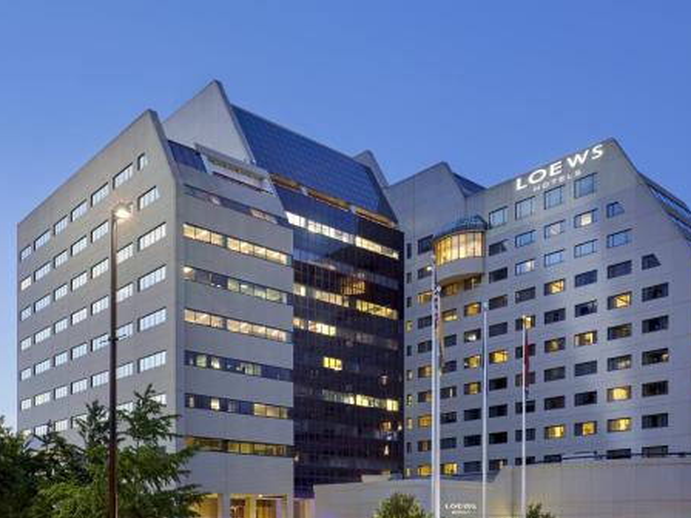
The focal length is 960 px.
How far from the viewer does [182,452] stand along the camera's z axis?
166ft

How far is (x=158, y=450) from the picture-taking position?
49099 mm

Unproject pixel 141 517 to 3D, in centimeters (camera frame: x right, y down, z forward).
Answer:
(-988, 1252, 4679)

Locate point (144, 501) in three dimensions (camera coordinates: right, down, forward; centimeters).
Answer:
(-970, 1173, 4664)

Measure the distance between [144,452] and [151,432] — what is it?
9.33 feet

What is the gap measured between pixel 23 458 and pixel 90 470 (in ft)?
32.9

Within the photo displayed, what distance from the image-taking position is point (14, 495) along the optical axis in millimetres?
51446

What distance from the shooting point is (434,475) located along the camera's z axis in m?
40.2

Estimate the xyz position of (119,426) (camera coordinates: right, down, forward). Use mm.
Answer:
(-17892, 13280, 76787)

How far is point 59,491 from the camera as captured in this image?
45.4m

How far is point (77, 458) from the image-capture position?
52128mm

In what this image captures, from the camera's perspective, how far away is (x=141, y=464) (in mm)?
46388

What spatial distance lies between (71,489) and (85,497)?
1388 mm

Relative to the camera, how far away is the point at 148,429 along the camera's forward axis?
162 ft

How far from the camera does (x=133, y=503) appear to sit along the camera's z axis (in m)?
45.8
